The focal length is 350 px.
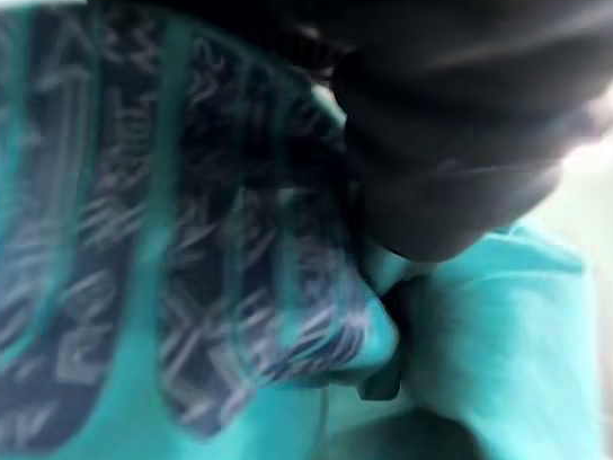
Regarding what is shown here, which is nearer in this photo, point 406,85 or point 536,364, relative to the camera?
point 406,85

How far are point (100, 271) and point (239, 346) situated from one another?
0.034 metres

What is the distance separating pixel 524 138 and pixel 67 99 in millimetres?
94

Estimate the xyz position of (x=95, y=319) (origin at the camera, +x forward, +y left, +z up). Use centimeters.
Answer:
(7.0, 4.3, -1.8)

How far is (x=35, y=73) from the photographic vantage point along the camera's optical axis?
78 mm

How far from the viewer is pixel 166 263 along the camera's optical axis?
0.251 feet

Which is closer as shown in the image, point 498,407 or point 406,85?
point 406,85

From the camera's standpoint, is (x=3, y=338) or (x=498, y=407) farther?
(x=498, y=407)

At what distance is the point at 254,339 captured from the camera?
8.0 cm

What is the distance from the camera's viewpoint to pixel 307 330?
7.9cm

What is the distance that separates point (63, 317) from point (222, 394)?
3.6 centimetres

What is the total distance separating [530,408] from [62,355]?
111 mm

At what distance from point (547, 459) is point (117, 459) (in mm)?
103

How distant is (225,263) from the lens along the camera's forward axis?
79mm

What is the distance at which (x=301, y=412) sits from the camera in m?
0.092

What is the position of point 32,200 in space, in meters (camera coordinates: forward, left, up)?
(0.074, 0.058, 0.006)

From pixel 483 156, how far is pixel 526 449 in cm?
7.7

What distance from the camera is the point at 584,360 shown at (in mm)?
95

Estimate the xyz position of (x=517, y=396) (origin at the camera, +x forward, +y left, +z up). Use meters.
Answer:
(0.091, -0.055, -0.043)

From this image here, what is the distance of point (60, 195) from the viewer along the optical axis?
0.075 metres

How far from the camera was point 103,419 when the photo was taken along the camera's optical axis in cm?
6.7
